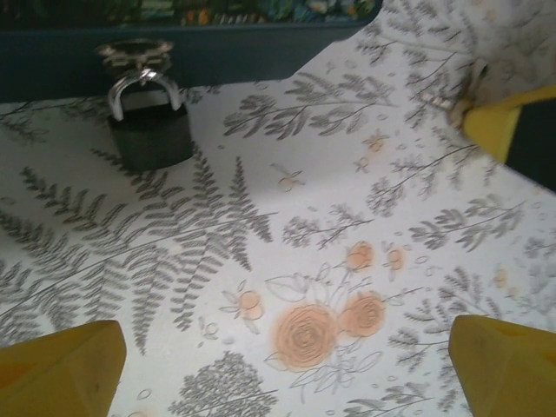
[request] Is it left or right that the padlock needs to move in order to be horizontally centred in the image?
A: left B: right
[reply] B
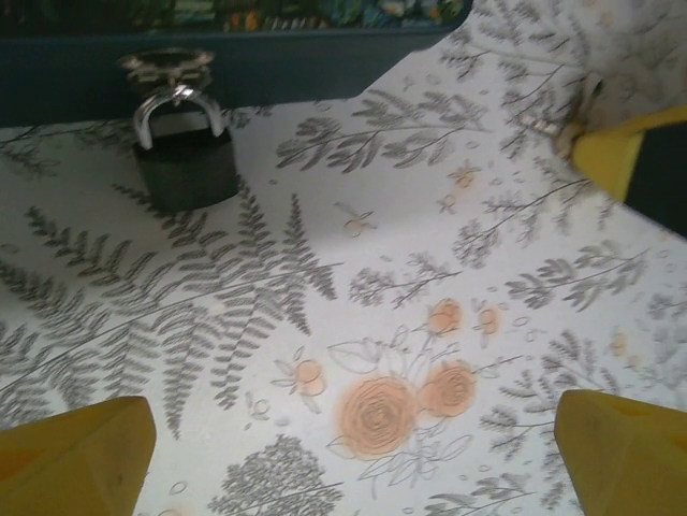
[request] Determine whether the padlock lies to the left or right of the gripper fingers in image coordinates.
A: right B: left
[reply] B
